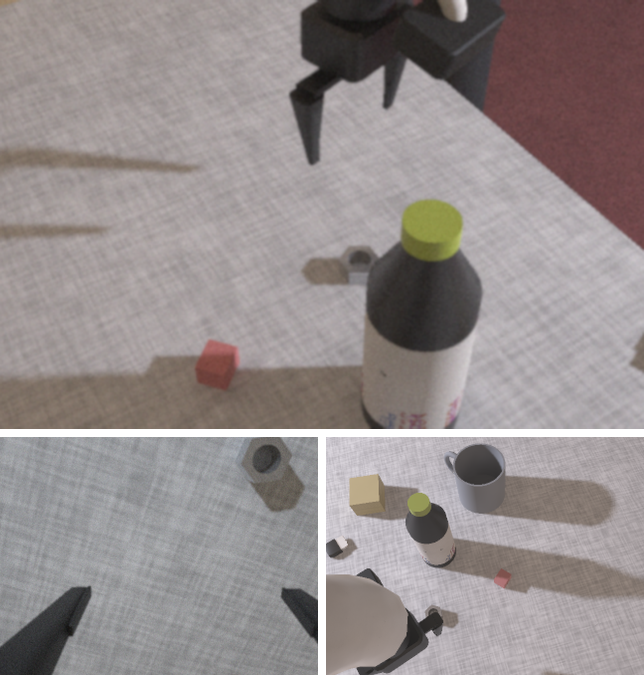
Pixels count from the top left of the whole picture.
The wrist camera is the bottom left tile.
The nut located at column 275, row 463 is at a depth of 5.8 in.
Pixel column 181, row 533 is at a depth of 6.9 in.
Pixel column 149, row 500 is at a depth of 6.6 in.
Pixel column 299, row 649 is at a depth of 8.5 in.
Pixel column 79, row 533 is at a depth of 7.0 in.
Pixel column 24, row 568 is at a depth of 7.4 in.
